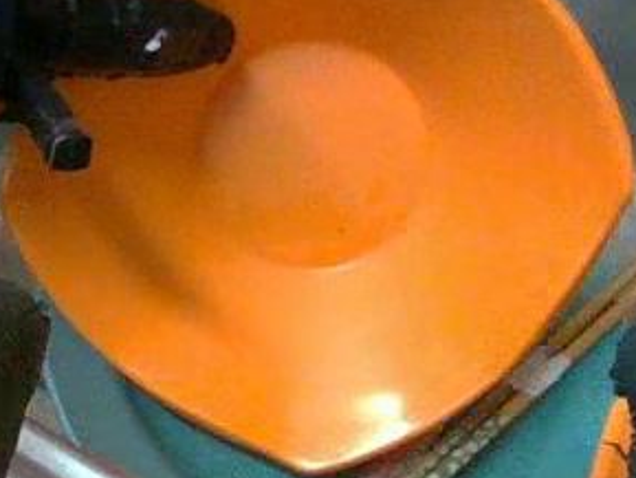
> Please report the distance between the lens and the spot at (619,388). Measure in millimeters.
103mm, roughly.
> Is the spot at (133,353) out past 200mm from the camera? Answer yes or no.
Yes.
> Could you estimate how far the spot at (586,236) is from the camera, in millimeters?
It's 296mm away.
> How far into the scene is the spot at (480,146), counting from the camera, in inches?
The camera is 12.6in from the spot at (480,146).
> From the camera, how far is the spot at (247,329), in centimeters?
Its depth is about 34.2cm.
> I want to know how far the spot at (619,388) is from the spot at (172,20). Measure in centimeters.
Straight line: 22.2cm.
